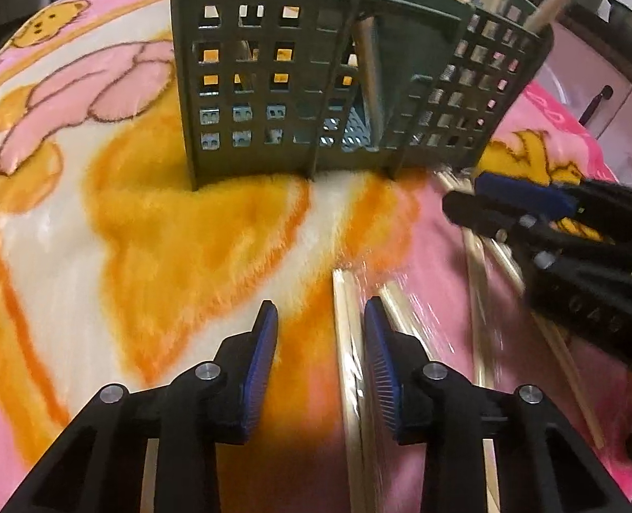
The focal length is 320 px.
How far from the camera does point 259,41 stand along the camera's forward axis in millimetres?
97

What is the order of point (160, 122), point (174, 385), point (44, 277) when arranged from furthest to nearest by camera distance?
point (160, 122) > point (44, 277) > point (174, 385)

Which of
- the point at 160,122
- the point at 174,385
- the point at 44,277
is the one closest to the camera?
the point at 174,385

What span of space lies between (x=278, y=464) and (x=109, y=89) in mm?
253

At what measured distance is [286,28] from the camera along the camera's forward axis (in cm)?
9.4

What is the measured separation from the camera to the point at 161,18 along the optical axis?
26.2 cm

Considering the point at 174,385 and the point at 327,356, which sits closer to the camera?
the point at 174,385

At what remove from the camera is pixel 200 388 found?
2.88 inches

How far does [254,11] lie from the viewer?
88mm

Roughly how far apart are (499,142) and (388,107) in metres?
0.123

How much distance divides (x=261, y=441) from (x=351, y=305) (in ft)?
0.212

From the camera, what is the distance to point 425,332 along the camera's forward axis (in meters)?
0.131

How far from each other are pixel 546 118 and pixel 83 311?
48.4cm

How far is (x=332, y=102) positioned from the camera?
0.441 ft

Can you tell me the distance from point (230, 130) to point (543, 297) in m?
0.135

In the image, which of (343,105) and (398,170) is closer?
(343,105)

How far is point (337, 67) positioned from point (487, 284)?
0.127 meters

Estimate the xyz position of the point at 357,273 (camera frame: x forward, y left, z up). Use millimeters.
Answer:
(141, -18, -7)

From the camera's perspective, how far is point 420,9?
9.3 centimetres

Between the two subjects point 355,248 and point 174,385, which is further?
point 355,248

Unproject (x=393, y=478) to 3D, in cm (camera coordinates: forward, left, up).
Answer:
(9.7, -2.8, -8.3)

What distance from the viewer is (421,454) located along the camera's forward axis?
10.4 cm

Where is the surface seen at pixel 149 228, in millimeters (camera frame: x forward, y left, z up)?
(131, 75, 11)
